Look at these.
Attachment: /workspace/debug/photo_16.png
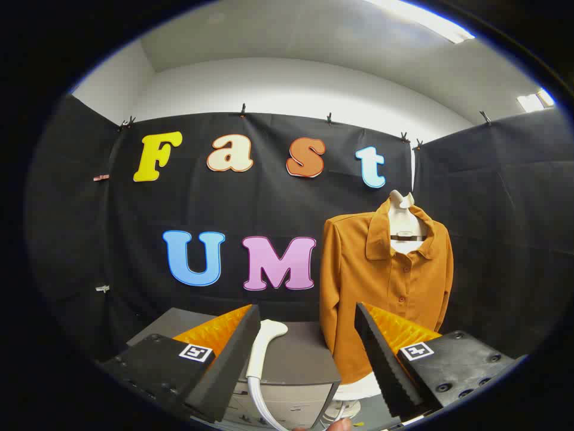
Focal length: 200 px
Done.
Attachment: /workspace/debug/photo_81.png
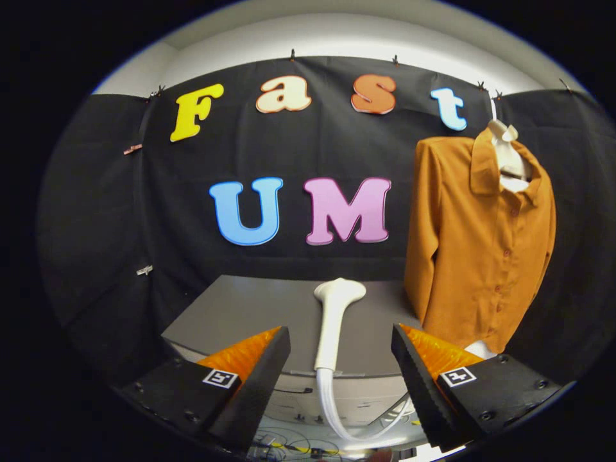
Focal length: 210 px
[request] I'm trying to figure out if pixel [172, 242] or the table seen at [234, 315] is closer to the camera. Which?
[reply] The table seen at [234, 315].
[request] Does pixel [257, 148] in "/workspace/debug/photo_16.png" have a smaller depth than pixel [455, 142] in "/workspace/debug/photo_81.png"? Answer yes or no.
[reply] No.
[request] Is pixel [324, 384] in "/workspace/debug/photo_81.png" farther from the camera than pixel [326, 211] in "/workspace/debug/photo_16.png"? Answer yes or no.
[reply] No.
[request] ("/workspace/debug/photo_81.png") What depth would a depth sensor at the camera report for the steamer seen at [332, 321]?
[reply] 0.39 m.
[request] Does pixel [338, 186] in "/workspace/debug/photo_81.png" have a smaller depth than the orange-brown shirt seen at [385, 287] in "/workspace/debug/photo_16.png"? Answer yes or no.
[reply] No.
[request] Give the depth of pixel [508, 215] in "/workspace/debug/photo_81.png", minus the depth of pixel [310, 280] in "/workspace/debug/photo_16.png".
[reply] -0.67 m.
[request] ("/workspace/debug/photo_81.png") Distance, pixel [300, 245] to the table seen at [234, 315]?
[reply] 0.52 m.
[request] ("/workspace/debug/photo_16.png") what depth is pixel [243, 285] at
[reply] 0.90 m.
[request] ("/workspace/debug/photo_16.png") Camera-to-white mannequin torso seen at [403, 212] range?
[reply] 0.47 m.
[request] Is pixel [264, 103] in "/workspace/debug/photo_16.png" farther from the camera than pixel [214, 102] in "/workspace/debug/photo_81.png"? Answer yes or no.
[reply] Yes.
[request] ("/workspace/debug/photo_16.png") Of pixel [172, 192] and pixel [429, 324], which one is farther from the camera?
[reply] Pixel [172, 192].
